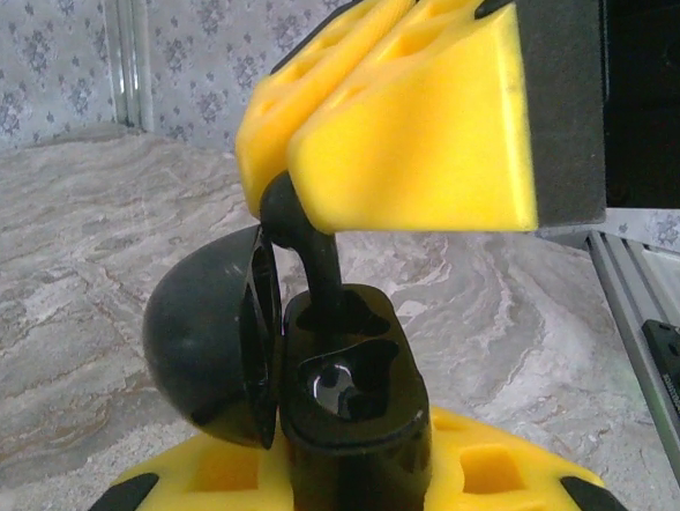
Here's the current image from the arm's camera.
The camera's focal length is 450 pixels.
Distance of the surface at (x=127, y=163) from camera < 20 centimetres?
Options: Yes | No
No
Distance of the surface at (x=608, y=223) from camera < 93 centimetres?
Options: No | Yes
Yes
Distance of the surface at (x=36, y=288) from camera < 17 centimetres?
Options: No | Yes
No
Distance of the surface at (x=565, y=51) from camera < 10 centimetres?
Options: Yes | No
Yes
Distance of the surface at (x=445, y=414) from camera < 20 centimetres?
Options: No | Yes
Yes
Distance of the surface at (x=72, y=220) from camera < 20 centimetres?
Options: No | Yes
No
